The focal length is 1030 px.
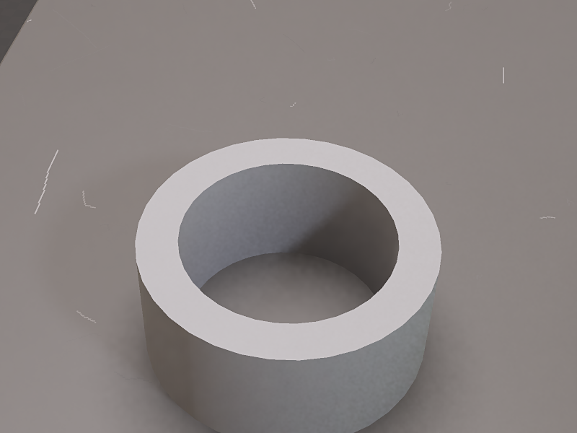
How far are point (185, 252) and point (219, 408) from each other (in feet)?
0.20

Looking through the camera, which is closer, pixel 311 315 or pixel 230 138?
pixel 311 315

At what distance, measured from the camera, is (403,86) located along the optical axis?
1.615 ft

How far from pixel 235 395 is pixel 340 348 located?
40 mm

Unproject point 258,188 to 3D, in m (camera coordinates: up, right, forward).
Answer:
(0.010, -0.011, 0.386)

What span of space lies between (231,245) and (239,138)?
0.08 m

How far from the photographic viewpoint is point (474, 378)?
1.219 feet

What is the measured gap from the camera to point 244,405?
13.23 inches

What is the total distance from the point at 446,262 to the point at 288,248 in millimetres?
64

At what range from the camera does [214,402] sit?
0.34m

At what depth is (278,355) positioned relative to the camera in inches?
12.48

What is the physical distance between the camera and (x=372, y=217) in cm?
37.7

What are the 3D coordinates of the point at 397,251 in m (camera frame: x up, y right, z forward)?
(-0.012, 0.038, 0.355)

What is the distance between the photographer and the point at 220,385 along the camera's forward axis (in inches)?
13.11

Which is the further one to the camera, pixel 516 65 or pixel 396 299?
pixel 516 65

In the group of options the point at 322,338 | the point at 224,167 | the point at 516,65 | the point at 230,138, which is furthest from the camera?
the point at 516,65

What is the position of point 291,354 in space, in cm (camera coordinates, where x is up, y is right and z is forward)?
(-4.3, 0.1, 31.7)

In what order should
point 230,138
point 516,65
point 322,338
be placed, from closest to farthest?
point 322,338 → point 230,138 → point 516,65

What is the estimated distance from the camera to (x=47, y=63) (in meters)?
0.50

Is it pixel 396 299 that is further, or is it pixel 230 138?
pixel 230 138

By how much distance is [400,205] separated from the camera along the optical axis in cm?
36.5

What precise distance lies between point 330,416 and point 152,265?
3.06 inches

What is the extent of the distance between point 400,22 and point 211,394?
0.26 metres
